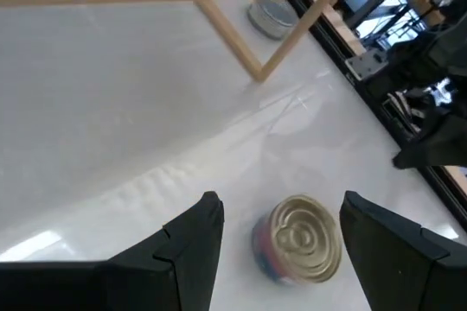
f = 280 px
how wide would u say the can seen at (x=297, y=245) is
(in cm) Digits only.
9
